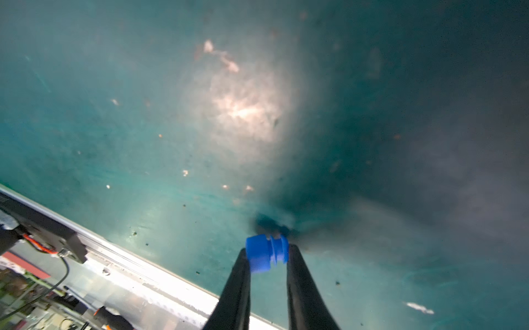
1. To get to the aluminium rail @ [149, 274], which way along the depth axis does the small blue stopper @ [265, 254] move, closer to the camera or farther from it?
Farther
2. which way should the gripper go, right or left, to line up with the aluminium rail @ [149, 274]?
Left
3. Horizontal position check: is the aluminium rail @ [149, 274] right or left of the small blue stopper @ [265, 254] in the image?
Left
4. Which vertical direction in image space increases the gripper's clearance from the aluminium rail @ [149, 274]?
Up
